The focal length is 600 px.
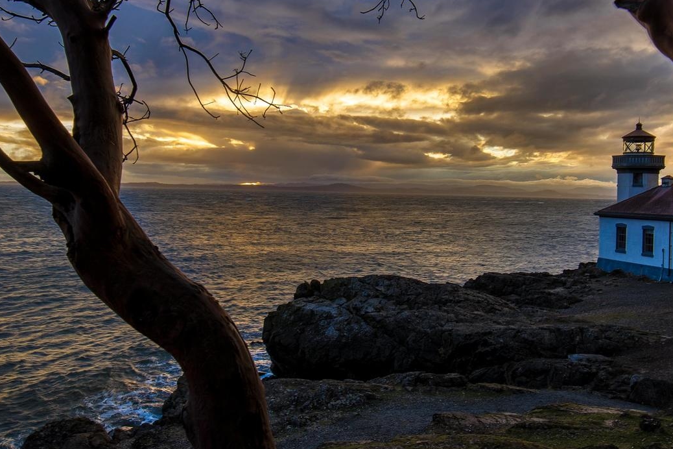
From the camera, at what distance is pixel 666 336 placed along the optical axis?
64.6ft

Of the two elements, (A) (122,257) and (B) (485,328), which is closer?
(A) (122,257)

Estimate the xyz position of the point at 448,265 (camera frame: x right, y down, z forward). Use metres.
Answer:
(9.77, 3.43, 51.10)

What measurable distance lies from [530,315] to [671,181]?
67.0 ft

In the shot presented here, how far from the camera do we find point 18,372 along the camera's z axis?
2144 cm

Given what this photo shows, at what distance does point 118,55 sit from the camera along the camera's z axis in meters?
3.85

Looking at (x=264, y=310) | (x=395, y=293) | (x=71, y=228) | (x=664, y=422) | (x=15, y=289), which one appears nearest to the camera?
(x=71, y=228)

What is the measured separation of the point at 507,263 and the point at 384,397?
4214 cm

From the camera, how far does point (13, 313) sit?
31.0 m

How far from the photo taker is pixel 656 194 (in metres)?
36.8

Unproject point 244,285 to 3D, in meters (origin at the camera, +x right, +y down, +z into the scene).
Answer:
(-5.64, 3.78, 38.49)

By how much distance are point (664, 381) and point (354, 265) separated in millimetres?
36828

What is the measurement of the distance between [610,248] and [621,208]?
2.89 m

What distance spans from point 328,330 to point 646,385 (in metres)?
10.7

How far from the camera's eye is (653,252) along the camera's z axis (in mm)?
35209

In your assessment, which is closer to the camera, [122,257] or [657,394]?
[122,257]

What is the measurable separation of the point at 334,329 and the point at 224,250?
128 feet

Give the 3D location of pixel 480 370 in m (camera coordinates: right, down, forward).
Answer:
(4.17, 4.15, 17.16)

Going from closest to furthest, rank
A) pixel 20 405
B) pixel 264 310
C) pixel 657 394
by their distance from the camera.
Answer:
pixel 657 394 < pixel 20 405 < pixel 264 310

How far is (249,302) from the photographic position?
109 ft

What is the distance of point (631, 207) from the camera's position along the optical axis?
37436mm

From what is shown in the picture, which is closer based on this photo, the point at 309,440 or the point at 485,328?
the point at 309,440

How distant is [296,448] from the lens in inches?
474
